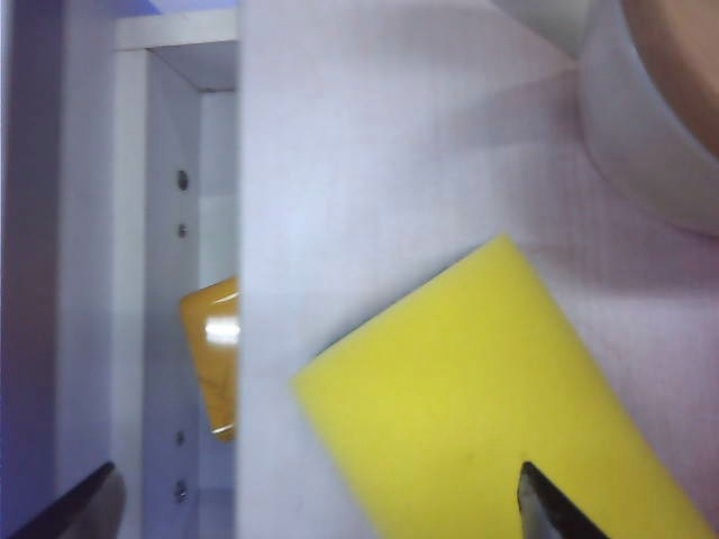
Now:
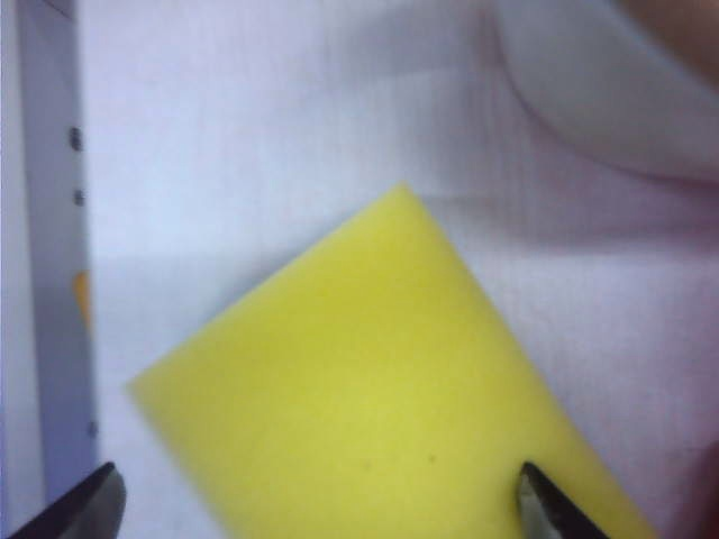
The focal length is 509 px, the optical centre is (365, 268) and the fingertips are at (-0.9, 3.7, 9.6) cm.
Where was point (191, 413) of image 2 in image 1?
[337, 406]
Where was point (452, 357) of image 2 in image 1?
[545, 373]
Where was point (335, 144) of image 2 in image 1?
[440, 201]
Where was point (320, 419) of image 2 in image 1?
[436, 416]
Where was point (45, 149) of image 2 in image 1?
[160, 190]
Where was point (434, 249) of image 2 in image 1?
[532, 287]
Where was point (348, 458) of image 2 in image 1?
[459, 448]
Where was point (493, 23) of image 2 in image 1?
[576, 108]
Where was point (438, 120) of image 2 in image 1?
[527, 183]
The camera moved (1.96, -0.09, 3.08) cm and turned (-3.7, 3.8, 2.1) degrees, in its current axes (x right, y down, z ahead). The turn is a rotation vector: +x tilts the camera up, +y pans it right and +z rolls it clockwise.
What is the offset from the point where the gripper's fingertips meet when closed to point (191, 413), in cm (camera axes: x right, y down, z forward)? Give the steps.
Match in image 1: (337, 406)
Lens distortion: small
With the camera's turn undone = (337, 406) rotated by (3.7, -3.8, -2.1) degrees = (308, 373)
Parallax in x = 308 − 191 = 117 px
Pixels from centre = 308 − 365 = -57 px
Depth = (focal length × move right − pixels from centre × move ahead) ÷ parallax = (509 × 1.96 − (-57) × 3.08) ÷ 117 = (997.64 − (-175.56)) ÷ 117 = 1173.2 ÷ 117 = 10.0 cm
Right of the camera = (x − centre x) × depth ÷ focal length = (191 − 365) × 10.0 ÷ 509 = -3.4 cm
Down from the camera = (y − centre y) × depth ÷ focal length = (413 − 268) × 10.0 ÷ 509 = 2.8 cm
From the fingertips = (right, down, depth) − fingertips = (-3.4, 2.8, 10.0) − (-0.9, 3.7, 9.6) = (-2.5, -0.9, 0.4) cm
Between the fingers? maybe
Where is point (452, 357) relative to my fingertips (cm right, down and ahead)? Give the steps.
Match in image 1: (545, 373)
Lens distortion: small
With the camera's turn undone = (545, 373) rotated by (3.7, -3.8, -2.1) degrees = (509, 331)
Parallax in x = 509 − 452 = 57 px
Pixels from centre = 509 − 365 = 144 px
Depth = (focal length × move right − pixels from centre × move ahead) ÷ parallax = (509 × 1.96 − 144 × 3.08) ÷ 57 = (997.64 − 443.52) ÷ 57 = 554.12 ÷ 57 = 9.7 cm
Right of the camera = (x − centre x) × depth ÷ focal length = (452 − 365) × 9.7 ÷ 509 = 1.7 cm
Down from the camera = (y − centre y) × depth ÷ focal length = (357 − 268) × 9.7 ÷ 509 = 1.7 cm
From the fingertips = (right, down, depth) − fingertips = (1.7, 1.7, 9.7) − (-0.9, 3.7, 9.6) = (2.6, -2.0, 0.1) cm
Between the fingers? maybe
